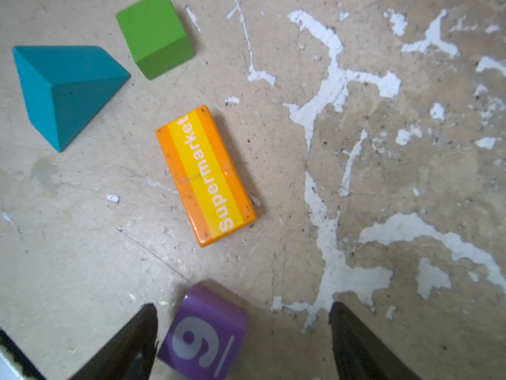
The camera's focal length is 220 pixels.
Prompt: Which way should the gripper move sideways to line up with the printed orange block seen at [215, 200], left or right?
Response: Left

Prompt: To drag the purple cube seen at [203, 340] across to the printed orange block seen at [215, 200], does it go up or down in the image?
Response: Up

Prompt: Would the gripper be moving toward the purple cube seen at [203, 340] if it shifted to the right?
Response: No

